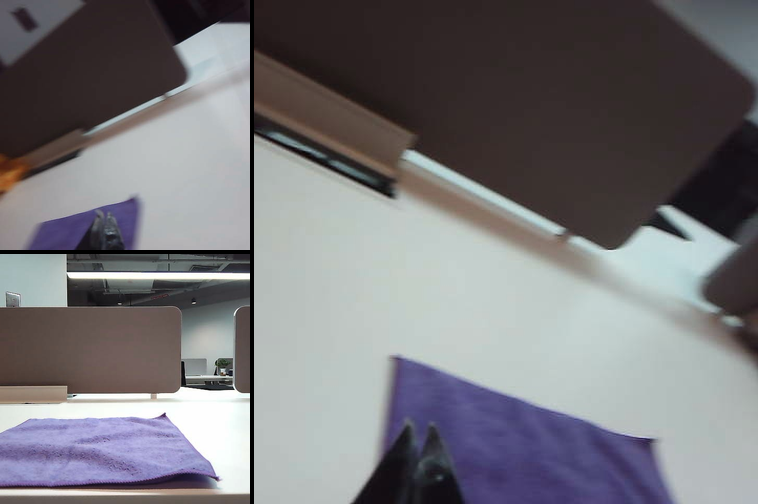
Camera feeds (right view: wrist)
### Is the cloth located at column 541, row 452 to your left, gripper-wise?
A) Yes B) No
B) No

### What up/down adjustment of the end effector, in its own frame, centers it on the cloth located at column 541, row 452?
A) 0.25 metres down B) 0.25 metres up
A) 0.25 metres down

